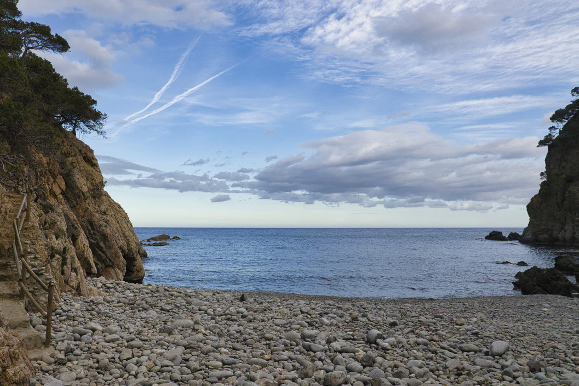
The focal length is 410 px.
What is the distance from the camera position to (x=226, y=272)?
35.5 m

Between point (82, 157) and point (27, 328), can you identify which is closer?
point (27, 328)

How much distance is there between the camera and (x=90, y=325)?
31.1 ft

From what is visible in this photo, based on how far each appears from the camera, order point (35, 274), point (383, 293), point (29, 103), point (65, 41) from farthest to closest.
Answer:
1. point (383, 293)
2. point (65, 41)
3. point (29, 103)
4. point (35, 274)

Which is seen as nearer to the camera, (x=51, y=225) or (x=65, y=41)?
(x=51, y=225)

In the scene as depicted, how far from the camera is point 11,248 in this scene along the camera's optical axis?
368 inches

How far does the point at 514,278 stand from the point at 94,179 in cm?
2986

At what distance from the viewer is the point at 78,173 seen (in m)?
19.3

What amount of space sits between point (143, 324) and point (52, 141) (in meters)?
10.5

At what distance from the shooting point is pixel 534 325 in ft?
41.4

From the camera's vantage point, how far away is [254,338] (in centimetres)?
990

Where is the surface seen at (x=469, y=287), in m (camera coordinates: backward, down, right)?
(-28.86, 6.09, 11.49)

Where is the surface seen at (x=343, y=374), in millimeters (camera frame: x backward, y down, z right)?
(-7511, 3194, 891)

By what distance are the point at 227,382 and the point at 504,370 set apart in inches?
201

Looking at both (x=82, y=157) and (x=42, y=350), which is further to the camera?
(x=82, y=157)

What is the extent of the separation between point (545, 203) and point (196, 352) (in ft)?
250

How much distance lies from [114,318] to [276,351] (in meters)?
4.85

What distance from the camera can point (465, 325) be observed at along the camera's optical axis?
12025 millimetres

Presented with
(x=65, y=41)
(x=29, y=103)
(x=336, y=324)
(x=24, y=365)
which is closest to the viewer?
(x=24, y=365)

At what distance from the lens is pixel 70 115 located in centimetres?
2195

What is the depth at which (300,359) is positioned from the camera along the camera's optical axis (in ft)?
27.5

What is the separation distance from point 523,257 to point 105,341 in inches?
1990

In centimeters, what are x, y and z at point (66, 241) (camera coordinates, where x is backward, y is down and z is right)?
(-1349, 171, -792)
